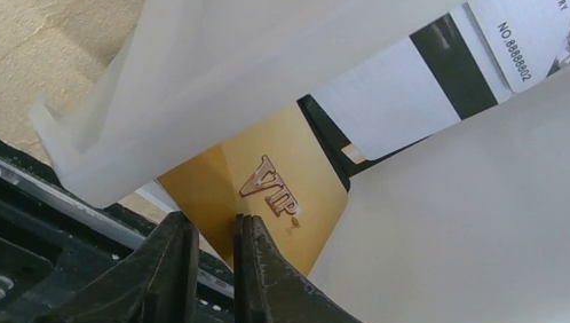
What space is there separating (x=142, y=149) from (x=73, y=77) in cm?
8.5

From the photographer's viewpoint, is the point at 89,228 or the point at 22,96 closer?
the point at 22,96

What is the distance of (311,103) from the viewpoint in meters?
0.173

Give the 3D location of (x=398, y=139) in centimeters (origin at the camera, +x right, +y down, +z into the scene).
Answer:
(4.1, -0.8, 18.3)

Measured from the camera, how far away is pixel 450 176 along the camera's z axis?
18.5 centimetres

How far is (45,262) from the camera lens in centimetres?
23.5

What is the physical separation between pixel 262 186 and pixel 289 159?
0.017 m

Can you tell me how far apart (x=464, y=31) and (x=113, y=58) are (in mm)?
110

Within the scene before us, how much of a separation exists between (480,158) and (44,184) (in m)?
0.182

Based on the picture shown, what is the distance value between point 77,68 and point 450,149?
13.5cm

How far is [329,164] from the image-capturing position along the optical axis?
7.33 inches

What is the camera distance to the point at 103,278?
0.092 meters

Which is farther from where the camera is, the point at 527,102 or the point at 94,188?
the point at 527,102

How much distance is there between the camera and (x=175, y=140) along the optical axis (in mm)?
98

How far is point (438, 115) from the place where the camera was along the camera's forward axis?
0.571 ft

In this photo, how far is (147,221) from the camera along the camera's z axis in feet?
0.755

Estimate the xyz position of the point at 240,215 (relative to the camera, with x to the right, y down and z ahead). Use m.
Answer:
(-0.012, 0.015, 0.136)

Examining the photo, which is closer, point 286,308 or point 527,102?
point 286,308

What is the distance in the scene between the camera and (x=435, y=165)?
187mm

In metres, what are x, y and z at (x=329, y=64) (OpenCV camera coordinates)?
(0.007, -0.017, 0.084)

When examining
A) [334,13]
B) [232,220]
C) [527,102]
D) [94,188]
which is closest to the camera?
[334,13]

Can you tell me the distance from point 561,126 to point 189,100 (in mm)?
130

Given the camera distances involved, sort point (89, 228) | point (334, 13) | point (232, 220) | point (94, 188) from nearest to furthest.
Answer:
point (334, 13)
point (94, 188)
point (232, 220)
point (89, 228)
